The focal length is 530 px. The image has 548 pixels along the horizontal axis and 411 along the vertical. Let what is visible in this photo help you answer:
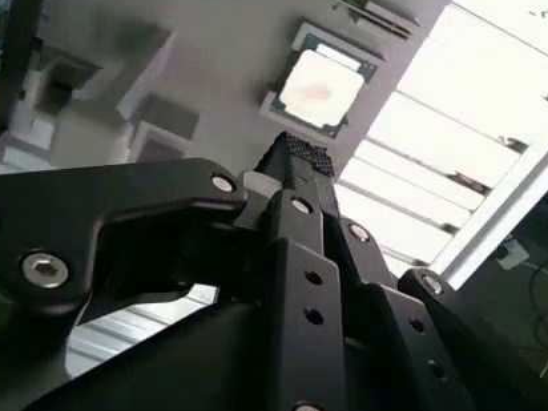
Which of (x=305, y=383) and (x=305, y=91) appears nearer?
(x=305, y=383)

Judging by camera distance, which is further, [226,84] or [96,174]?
[226,84]

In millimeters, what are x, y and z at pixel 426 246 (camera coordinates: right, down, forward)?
(117, 32, 410)

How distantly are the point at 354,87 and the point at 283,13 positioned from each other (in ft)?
0.199

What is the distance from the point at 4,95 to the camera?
0.332 meters

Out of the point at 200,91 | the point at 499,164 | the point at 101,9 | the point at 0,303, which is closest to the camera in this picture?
the point at 0,303

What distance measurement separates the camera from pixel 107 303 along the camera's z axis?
0.102 m

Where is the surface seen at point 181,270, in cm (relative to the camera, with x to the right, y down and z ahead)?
(-2.0, 1.4, 11.5)

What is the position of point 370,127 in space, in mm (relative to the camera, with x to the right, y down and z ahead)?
(64, -52, 351)

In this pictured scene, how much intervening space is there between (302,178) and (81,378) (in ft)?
0.301

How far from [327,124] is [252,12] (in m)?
0.083

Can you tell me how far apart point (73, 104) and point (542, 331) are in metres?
1.624

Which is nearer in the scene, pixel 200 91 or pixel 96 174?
pixel 96 174

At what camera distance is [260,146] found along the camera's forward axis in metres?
0.360

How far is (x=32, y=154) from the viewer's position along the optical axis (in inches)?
14.76

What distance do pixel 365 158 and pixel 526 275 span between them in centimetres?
122.1

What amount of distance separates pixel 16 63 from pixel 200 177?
0.869 ft

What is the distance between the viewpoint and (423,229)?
0.402 metres

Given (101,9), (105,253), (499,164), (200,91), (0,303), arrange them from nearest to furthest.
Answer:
1. (0,303)
2. (105,253)
3. (101,9)
4. (200,91)
5. (499,164)

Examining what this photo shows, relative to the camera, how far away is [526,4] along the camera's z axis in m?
0.312

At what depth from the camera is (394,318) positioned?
3.78 inches

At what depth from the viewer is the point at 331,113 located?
32.9cm

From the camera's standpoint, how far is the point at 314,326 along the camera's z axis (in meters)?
0.083
